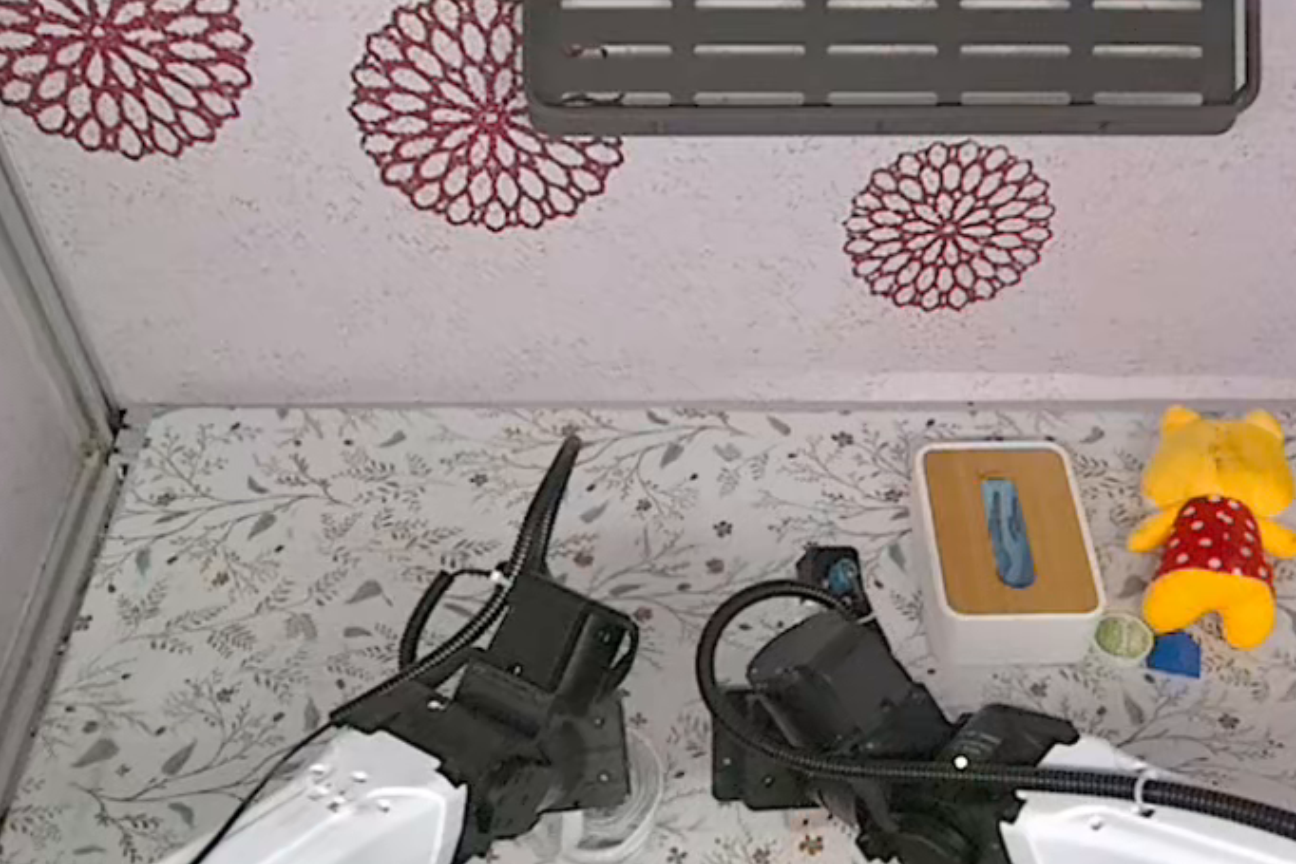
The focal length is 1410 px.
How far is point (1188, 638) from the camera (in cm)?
108.6
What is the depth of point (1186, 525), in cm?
108.0
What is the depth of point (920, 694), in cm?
68.5
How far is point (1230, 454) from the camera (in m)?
1.101
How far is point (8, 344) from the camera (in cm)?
116.6
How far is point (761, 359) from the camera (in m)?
1.255
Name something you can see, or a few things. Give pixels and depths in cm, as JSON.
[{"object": "yellow plush bear toy", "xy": [1215, 536], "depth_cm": 106.3}]
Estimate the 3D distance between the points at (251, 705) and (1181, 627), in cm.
70.4
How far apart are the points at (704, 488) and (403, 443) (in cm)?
26.6
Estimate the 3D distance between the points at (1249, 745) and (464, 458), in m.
0.666
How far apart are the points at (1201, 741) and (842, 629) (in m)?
0.477
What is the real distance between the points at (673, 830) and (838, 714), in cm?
33.8
